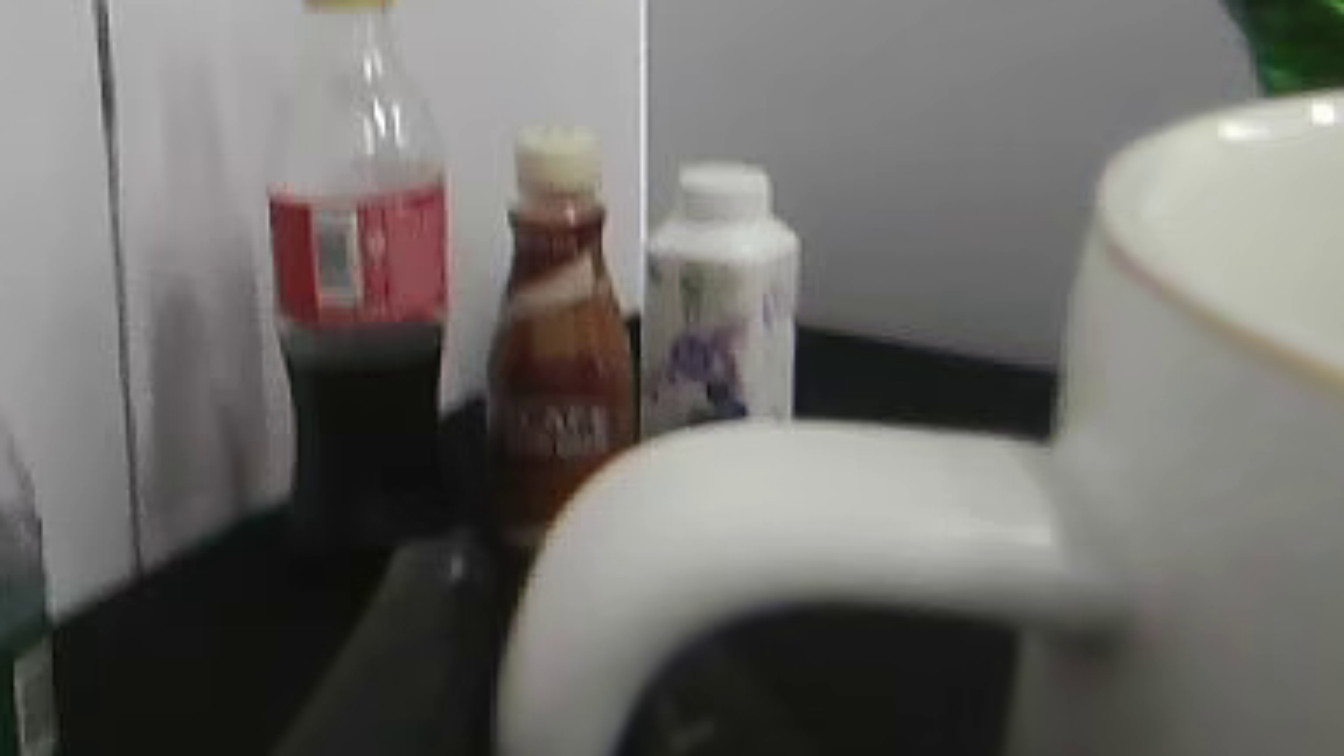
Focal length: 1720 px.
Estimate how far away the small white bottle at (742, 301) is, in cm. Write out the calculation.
Real span ≈ 6.5 cm
Endpoints: (644, 297), (797, 304)
Span in the image = √((797 - 644)² + (304 - 297)²) = 153 px
Depth = focal length × real span / span in the image = 1720 × 6.5 / 153 = 73.1 cm
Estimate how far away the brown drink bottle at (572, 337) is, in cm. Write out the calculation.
Real span ≈ 5.0 cm
Endpoints: (495, 337), (628, 337)
Span in the image = 628 - 495 = 133 px
Depth = focal length × real span / span in the image = 1720 × 5.0 / 133 = 64.7 cm
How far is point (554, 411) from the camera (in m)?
0.638
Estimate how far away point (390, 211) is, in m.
0.573
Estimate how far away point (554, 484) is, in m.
0.643
